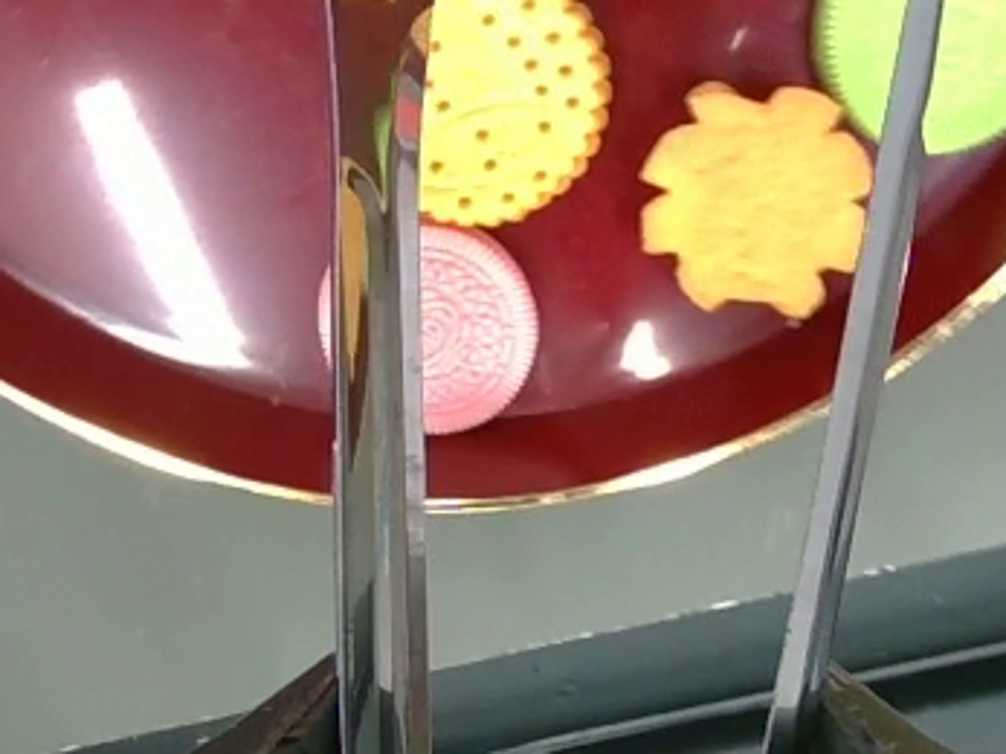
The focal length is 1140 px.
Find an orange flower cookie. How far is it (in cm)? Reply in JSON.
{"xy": [766, 181], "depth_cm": 20.9}
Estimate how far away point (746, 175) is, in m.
0.209
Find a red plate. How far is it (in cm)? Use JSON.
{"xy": [18, 76], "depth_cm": 21.9}
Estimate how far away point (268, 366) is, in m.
0.243
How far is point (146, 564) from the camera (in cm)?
27.1
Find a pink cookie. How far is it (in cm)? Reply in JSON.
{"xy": [476, 294], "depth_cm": 22.8}
